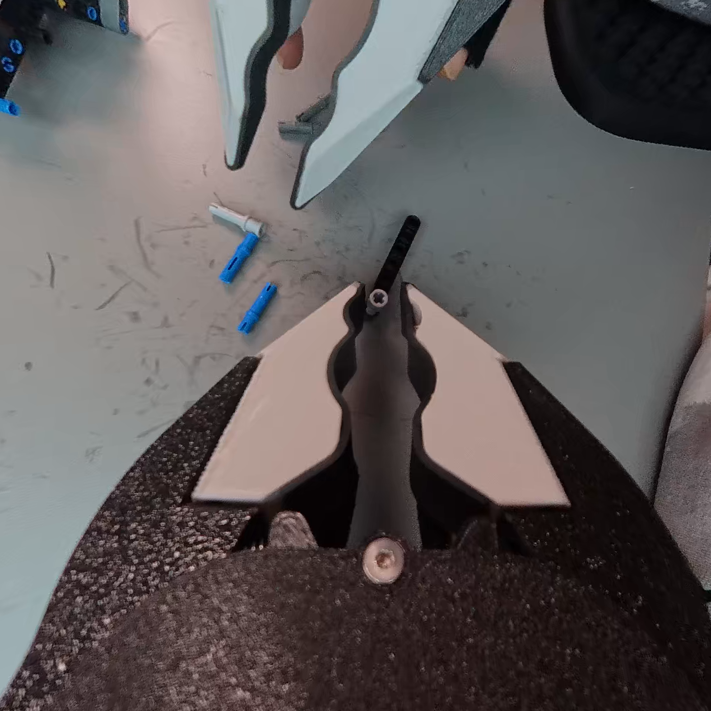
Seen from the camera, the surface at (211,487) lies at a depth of 7.0 cm.
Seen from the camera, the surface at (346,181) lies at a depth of 17.3 cm.
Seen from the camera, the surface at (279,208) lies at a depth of 16.7 cm.
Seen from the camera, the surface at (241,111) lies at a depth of 12.3 cm.
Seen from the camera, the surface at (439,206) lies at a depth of 17.8 cm.
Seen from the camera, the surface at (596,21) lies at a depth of 18.4 cm.
